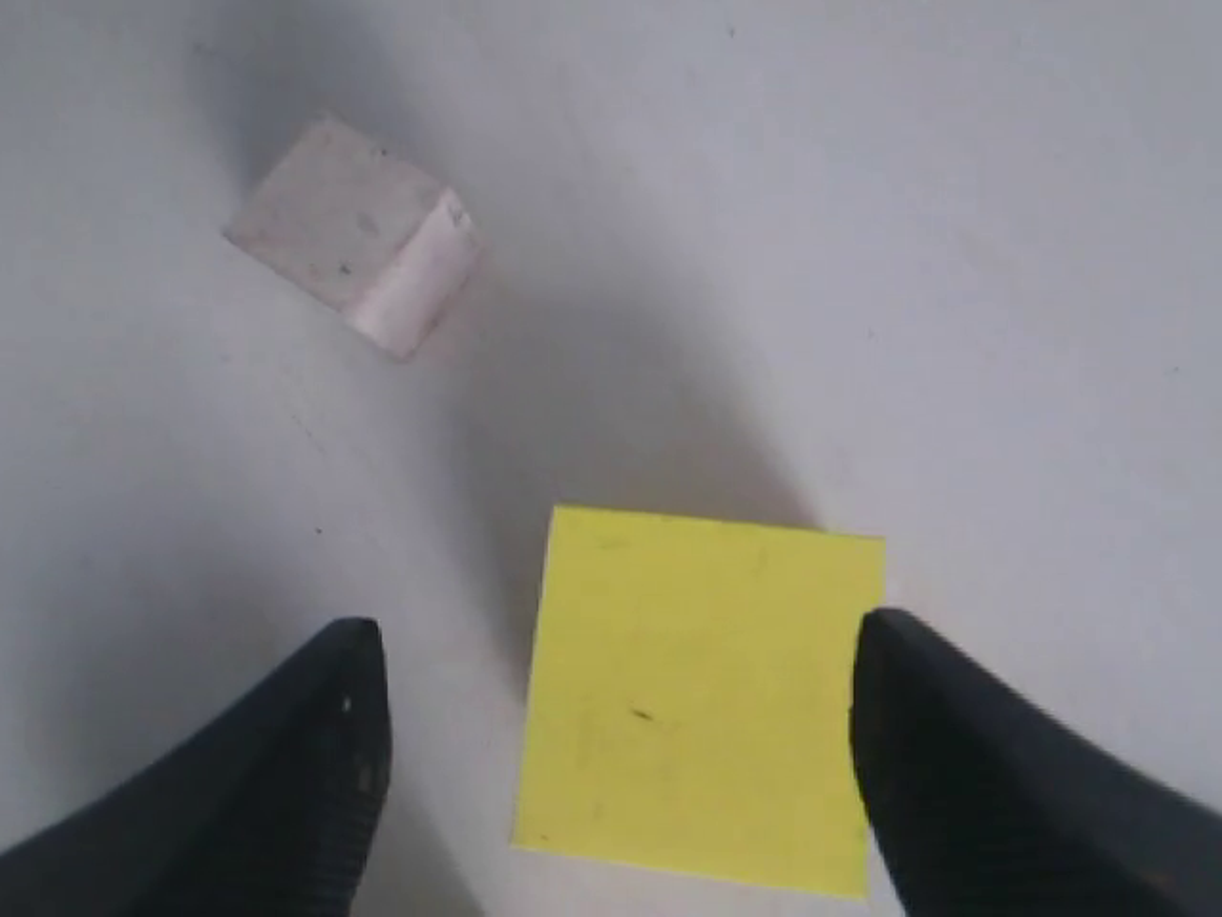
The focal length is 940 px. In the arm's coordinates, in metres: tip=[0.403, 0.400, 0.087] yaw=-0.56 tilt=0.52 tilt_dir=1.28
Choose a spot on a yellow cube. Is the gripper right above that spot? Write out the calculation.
Yellow cube: pixel (699, 696)
Spot straight below the gripper: (652, 648)
Error right in the image ≈ 0.008 m
Error up in the image ≈ -0.008 m
Image right, in the arm's axes = (cos(yaw), sin(yaw)) = (cos(-0.56), sin(-0.56)) = (0.847, -0.531)
Image up, in the arm's axes = (-sin(yaw), cos(yaw)) = (0.531, 0.847)
Move = error right × image right + error up × image up = 0.008 × (0.847, -0.531) + (-0.008) × (0.531, 0.847) = (0.003, -0.011) m
Target = tip + move = (0.403, 0.400) + (0.003, -0.011) = (0.406, 0.389) m
Distance to move = √(0.003² + (-0.011)²) = 0.011 m
Lined up (within 0.02 m)? 0.011 < 0.02, so yes
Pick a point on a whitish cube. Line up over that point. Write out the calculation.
Whitish cube: pixel (354, 232)
Spot straight below the gripper: (652, 648)
Error right in the image ≈ -0.074 m
Error up in the image ≈ 0.092 m
Image right, in the arm's axes = (cos(yaw), sin(yaw)) = (cos(-0.56), sin(-0.56)) = (0.847, -0.531)
Image up, in the arm's axes = (-sin(yaw), cos(yaw)) = (0.531, 0.847)
Move = error right × image right + error up × image up = -0.074 × (0.847, -0.531) + 0.092 × (0.531, 0.847) = (-0.014, 0.117) m
Target = tip + move = (0.403, 0.400) + (-0.014, 0.117) = (0.389, 0.517) m
Distance to move = √((-0.014)² + 0.117²) = 0.118 m
Already lined up (within 0.02 m)? 0.118 ≥ 0.02, so no
